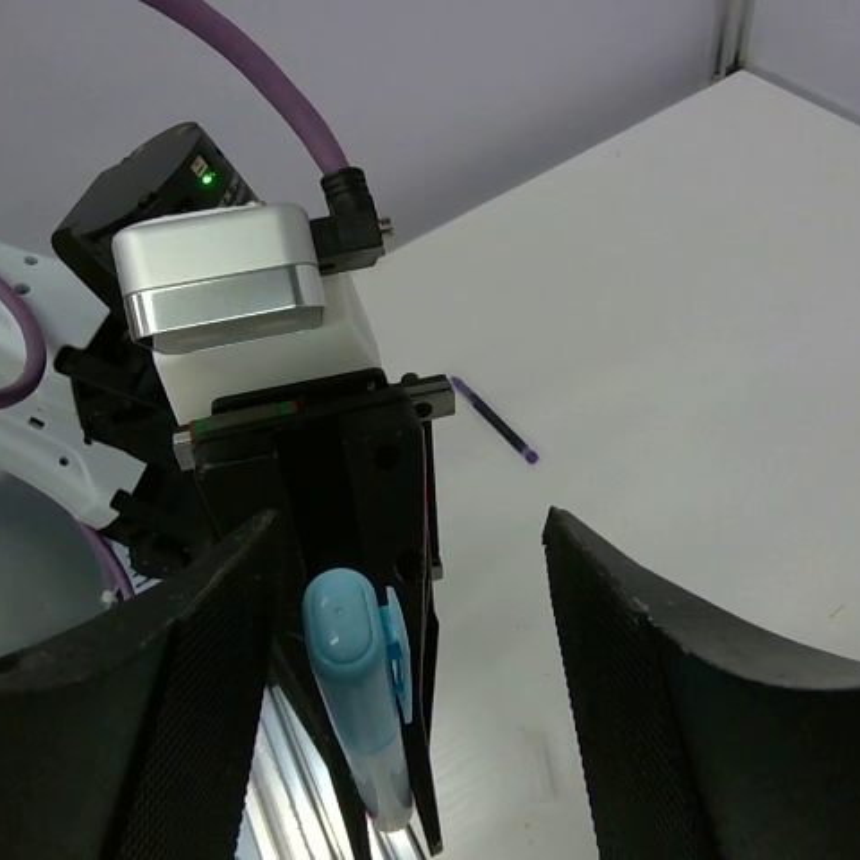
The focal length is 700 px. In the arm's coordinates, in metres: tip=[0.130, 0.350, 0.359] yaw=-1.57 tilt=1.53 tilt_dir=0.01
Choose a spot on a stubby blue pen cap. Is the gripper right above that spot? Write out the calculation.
Stubby blue pen cap: at (346, 645)
Where the gripper would land: (541, 812)
Gap right in the picture ≈ -0.009 m
Gap up in the picture ≈ -0.029 m, after correcting for the viewing angle (in raw pixels, the point is above the landing spot)
Picture right, in the arm's axes = (cos(yaw), sin(yaw)) = (cos(-1.57), sin(-1.57)) = (0.001, -1.000)
Picture up, in the arm's axes = (-sin(yaw), cos(yaw)) = (1.000, 0.001)
Move = gap right × picture right + gap up × picture up = -0.009 × (0.001, -1.000) + (-0.029) × (1.000, 0.001) = (-0.029, 0.009) m
Target = tip + move = (0.130, 0.350) + (-0.029, 0.009) = (0.101, 0.359) m
Distance to move = √((-0.029)² + 0.009²) = 0.030 m
Lined up (within 0.02 m)? 0.030 ≥ 0.02, so no
